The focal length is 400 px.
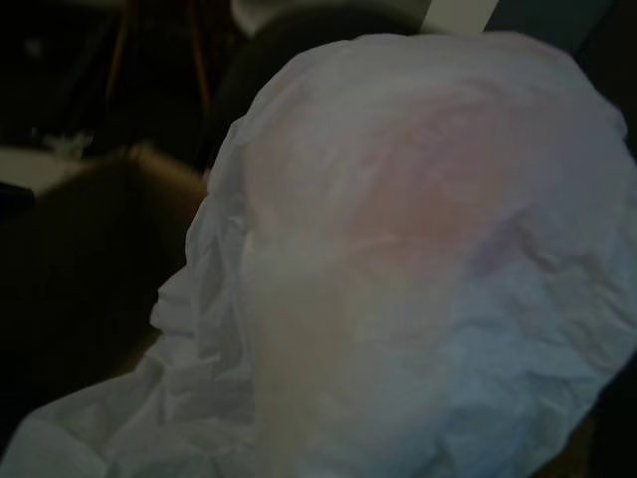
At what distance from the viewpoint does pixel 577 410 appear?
0.167m

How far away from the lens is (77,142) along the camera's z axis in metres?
1.081
